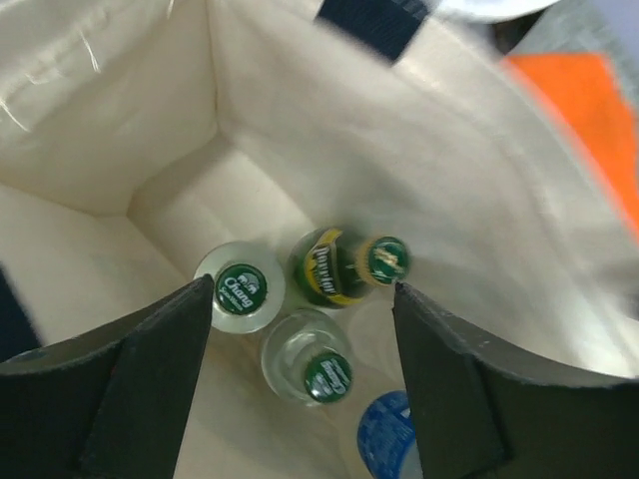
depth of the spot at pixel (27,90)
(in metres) 0.141 metres
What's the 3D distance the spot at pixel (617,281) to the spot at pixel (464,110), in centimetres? 9.8 centimetres
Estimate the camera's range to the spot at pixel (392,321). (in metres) 0.394 metres
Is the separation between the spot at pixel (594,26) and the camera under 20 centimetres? no
